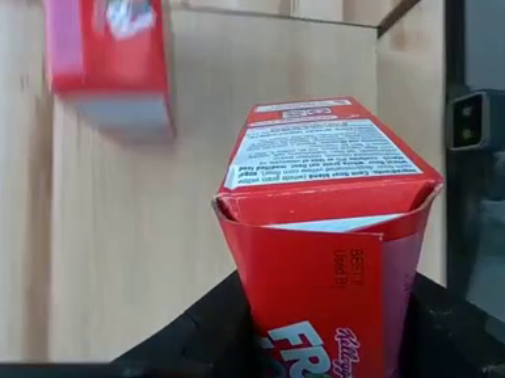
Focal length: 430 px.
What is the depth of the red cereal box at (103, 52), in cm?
15.7
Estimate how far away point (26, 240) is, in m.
0.305
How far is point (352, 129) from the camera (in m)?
0.102
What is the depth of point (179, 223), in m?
0.289
